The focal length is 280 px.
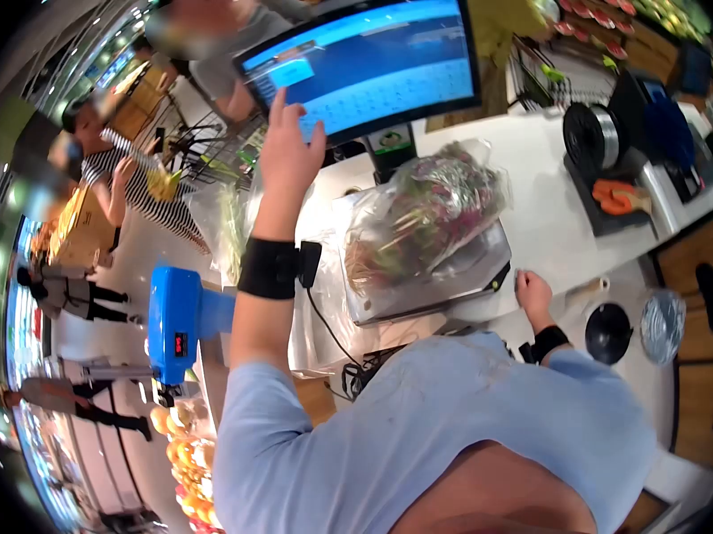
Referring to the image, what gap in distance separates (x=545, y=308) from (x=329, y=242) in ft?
1.877

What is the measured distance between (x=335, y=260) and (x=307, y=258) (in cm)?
33.0

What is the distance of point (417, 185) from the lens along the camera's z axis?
18.07 inches

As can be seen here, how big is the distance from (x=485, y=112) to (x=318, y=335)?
1065 millimetres

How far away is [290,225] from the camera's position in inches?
13.93

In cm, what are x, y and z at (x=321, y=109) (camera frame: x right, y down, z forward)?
(-6.0, -26.4, 40.3)

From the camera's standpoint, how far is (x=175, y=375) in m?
0.455

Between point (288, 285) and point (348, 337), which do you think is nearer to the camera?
point (288, 285)

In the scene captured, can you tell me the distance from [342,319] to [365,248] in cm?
25.3

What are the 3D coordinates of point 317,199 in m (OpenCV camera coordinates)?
(-0.126, -0.216, 0.853)

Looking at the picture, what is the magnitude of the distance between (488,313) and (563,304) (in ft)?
3.521

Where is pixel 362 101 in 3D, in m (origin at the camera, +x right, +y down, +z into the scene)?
(0.007, -0.279, 0.401)

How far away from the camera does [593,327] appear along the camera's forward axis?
1.087 m

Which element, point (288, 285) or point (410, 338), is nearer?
point (288, 285)

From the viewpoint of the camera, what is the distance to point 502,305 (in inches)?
24.31

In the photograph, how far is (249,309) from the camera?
35.0cm

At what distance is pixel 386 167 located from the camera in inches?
26.17

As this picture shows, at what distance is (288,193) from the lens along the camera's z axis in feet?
1.096

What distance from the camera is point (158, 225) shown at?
1088 millimetres

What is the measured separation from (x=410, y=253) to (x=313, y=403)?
0.855 meters
